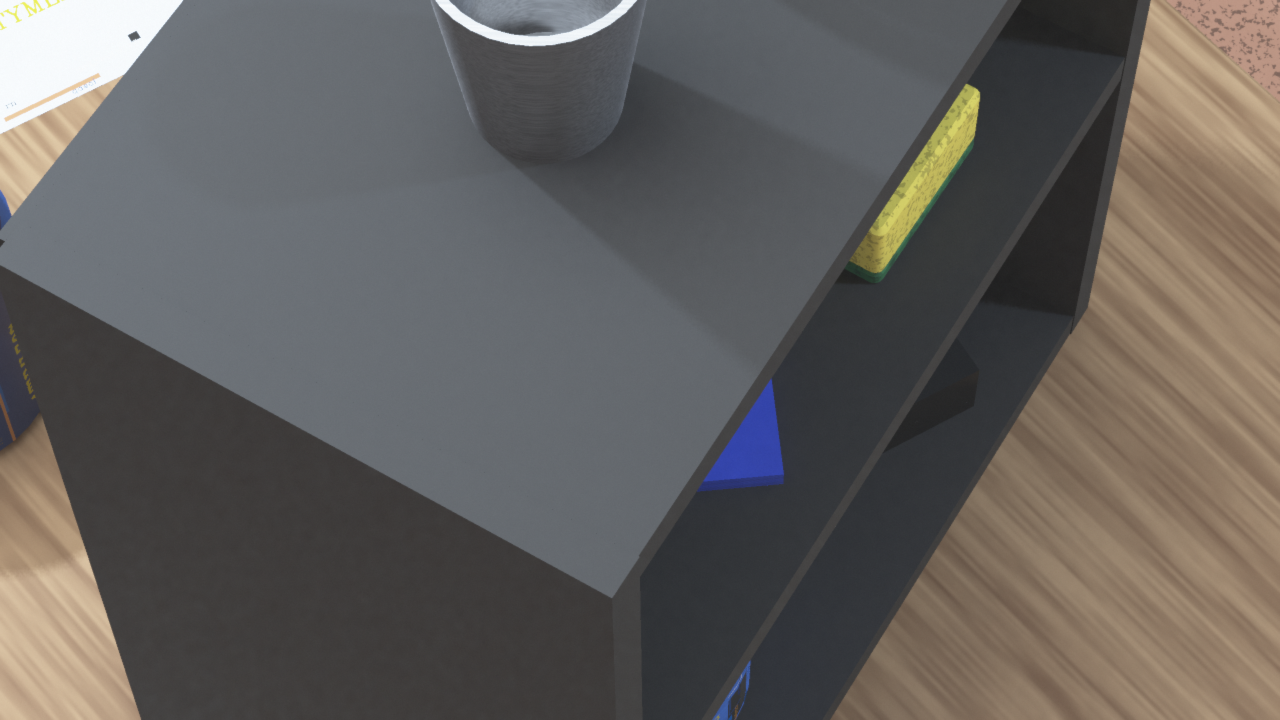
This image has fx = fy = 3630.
**I'd like the distance from the camera to the surface at (250, 532). (Unit: feet)**
Approximately 3.6 feet.

**Distance of the surface at (84, 109) relative to the surface at (653, 354)? (Unit: feet)**
Approximately 1.9 feet.

**Farther one, the surface at (653, 354) or the surface at (84, 109)?**
The surface at (84, 109).

**Tell me the distance between the surface at (1003, 359) and the surface at (250, 532). (Unit: feet)**
Approximately 1.4 feet.

**How far away from the viewer does the surface at (1003, 359) sit? (Unit: feet)**
Approximately 4.7 feet.

